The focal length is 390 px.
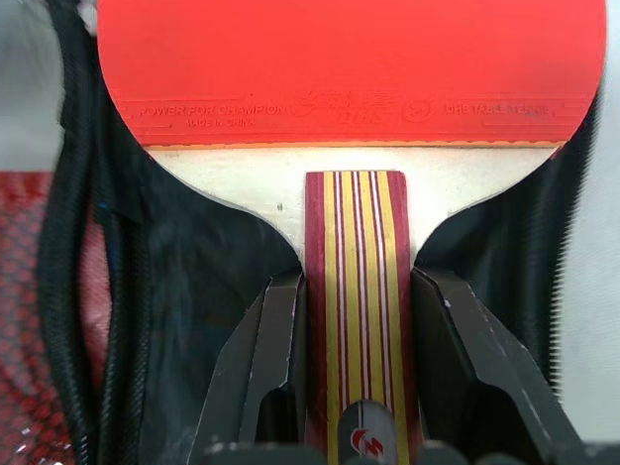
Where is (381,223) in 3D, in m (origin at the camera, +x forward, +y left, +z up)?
(0.092, -0.017, 0.002)

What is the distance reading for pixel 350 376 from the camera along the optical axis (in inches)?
3.18

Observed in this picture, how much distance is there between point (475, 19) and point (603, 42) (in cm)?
3.5

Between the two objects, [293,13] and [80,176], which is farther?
[80,176]

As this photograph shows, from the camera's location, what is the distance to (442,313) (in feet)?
0.230

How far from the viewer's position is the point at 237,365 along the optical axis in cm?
6.3

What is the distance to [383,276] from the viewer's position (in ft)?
0.284

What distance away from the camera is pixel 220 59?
0.336 ft

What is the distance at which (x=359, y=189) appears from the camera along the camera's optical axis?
0.095 meters

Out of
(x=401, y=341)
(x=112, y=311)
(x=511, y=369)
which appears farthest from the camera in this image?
(x=112, y=311)

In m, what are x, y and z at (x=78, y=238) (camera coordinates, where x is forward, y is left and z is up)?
(0.135, 0.081, -0.002)

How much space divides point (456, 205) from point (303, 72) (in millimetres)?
52

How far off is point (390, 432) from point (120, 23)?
0.389ft

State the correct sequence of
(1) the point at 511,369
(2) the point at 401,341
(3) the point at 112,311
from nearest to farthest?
(1) the point at 511,369
(2) the point at 401,341
(3) the point at 112,311

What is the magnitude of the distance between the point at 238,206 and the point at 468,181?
6.0 cm

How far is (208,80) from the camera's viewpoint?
0.102 metres

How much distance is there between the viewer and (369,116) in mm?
101

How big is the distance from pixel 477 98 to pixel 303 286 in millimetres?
67

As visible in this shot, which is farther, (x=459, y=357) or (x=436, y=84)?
(x=436, y=84)

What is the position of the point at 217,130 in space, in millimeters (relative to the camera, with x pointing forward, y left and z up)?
(102, 24, 27)

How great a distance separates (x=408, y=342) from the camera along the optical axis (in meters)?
0.085

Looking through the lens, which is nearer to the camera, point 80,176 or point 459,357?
point 459,357

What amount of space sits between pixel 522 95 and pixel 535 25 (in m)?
0.019
